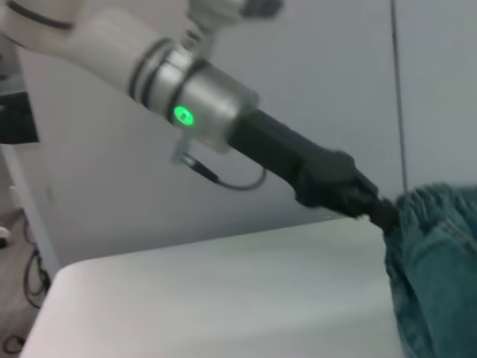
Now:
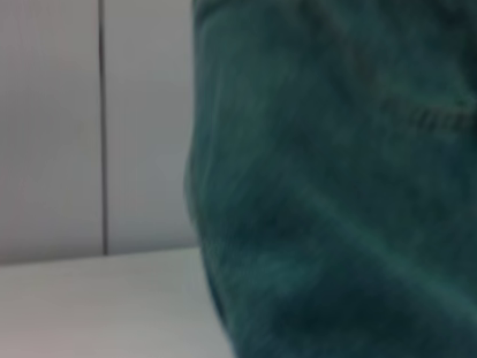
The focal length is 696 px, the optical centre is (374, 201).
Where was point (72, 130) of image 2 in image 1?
[374, 113]
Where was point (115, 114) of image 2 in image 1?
[405, 96]
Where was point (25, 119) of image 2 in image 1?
[342, 109]
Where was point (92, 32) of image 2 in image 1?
[383, 34]
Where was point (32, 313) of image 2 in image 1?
[360, 257]
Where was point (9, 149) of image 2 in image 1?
[333, 132]
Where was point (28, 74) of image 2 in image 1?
[341, 75]
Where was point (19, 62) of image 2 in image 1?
[334, 67]
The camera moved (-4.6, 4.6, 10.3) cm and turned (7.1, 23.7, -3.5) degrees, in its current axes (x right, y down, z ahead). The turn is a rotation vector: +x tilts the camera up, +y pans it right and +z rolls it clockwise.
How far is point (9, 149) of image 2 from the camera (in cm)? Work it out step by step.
In image 1: (333, 132)
Lens distortion: too large to triangulate
Depth by eye ≈ 57.7 cm
